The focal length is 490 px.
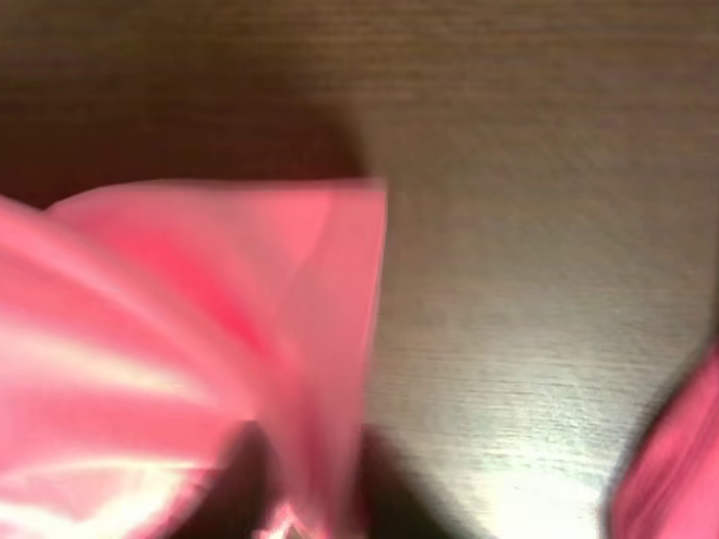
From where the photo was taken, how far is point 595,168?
0.199 m

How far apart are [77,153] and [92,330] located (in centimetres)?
8.1

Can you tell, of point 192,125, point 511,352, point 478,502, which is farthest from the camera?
point 478,502

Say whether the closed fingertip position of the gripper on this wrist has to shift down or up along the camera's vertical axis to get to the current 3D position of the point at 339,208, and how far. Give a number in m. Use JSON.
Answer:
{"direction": "up", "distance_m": 0.060}

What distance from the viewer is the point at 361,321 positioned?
8.45 inches

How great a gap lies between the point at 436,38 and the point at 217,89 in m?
0.087

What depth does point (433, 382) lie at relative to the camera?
8.91 inches

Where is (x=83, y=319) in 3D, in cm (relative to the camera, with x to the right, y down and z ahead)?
(-10.4, 1.9, 17.3)

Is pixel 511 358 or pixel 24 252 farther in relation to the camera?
pixel 511 358

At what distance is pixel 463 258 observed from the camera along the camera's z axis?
21.0cm

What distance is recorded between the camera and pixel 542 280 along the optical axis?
0.212m

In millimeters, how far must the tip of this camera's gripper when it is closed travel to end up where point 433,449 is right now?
157

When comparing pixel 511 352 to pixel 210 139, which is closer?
pixel 210 139

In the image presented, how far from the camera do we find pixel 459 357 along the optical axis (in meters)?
0.222

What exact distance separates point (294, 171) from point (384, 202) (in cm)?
3.9

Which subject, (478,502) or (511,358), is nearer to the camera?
(511,358)

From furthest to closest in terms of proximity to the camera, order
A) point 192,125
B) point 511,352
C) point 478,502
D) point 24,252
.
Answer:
1. point 478,502
2. point 511,352
3. point 192,125
4. point 24,252

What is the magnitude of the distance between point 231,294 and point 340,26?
111 millimetres

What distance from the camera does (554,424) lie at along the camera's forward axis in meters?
0.231

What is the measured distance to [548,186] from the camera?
20.1 cm

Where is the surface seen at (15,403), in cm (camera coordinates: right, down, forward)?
(-13.9, 5.4, 18.1)

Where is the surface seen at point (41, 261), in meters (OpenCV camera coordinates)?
(-0.120, -0.003, 0.172)

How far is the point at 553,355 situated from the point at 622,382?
33 millimetres

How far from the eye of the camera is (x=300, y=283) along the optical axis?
0.194 metres

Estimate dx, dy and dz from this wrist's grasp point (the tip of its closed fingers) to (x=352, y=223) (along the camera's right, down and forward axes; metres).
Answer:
(0.007, -0.054, 0.109)

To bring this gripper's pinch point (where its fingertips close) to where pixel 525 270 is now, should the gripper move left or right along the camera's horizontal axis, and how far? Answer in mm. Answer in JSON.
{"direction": "right", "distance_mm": 78}

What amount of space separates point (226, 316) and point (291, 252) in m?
0.036
